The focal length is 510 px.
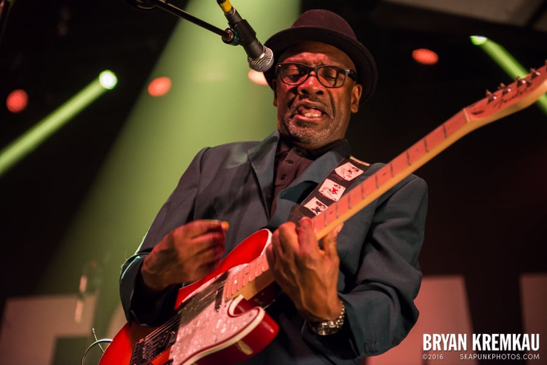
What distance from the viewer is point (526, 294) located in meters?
3.34

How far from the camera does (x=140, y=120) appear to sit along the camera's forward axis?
453 cm

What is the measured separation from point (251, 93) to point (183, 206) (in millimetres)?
2260

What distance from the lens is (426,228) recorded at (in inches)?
146

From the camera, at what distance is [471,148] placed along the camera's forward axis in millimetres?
3889

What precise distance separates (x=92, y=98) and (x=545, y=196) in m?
3.95

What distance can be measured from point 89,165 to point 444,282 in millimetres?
3138

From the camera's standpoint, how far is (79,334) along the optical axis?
3.99 metres

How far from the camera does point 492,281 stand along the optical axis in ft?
11.2

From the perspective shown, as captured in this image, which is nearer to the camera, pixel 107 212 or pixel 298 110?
pixel 298 110

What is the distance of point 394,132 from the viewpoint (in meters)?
4.13

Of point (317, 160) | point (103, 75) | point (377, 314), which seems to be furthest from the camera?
point (103, 75)

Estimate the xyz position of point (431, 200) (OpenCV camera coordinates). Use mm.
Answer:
(1170, 135, 3785)

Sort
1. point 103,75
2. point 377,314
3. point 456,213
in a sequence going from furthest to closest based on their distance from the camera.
1. point 103,75
2. point 456,213
3. point 377,314

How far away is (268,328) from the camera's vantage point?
1.44 m

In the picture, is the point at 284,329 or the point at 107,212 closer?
the point at 284,329

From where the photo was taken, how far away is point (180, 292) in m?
1.92

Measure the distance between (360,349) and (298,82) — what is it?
1335 millimetres

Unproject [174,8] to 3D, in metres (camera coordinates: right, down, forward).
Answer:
(-0.35, -0.62, 1.81)

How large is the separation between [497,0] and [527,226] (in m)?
1.72

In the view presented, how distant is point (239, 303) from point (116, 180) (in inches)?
121

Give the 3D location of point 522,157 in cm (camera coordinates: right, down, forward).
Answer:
(183, -18, 375)

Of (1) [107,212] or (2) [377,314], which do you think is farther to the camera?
(1) [107,212]
